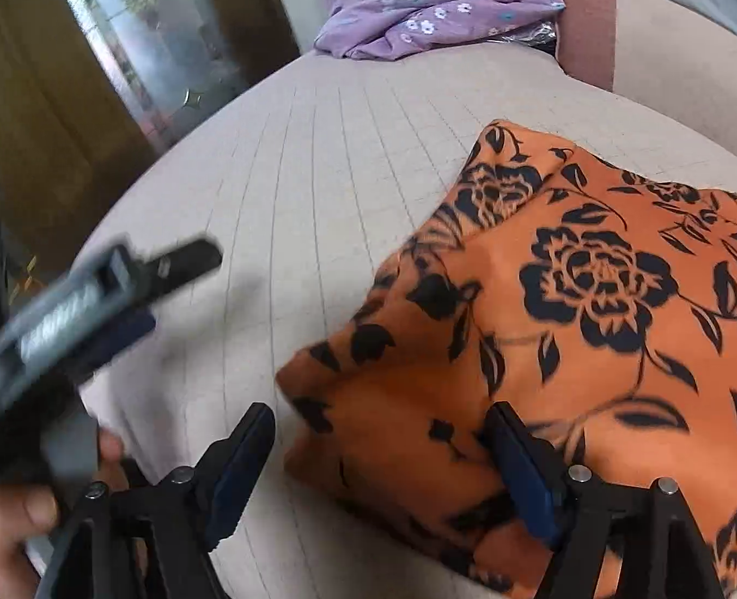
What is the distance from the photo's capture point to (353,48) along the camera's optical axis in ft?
1.311

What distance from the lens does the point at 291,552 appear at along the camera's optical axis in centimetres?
10.5

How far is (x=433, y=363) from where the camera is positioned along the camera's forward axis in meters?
0.116

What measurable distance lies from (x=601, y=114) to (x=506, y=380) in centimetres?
29.1

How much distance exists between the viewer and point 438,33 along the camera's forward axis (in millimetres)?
373

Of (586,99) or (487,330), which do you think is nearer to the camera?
(487,330)

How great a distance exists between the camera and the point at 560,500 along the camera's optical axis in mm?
59

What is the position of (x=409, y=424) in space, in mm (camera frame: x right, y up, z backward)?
(14, -41, -106)

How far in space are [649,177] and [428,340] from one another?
21.9 centimetres

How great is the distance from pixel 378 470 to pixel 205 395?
0.099m

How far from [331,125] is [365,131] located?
40 mm

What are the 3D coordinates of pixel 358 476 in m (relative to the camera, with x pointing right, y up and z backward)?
(-0.004, -0.060, -0.104)

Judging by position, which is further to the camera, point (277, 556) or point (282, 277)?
point (282, 277)

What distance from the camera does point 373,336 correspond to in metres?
0.117

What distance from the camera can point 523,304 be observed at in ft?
0.393

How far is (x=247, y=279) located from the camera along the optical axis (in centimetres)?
18.4

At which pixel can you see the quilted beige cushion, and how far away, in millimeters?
[316,192], 215 millimeters

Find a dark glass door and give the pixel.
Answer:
[98, 66]

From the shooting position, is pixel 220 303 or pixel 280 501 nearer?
pixel 280 501
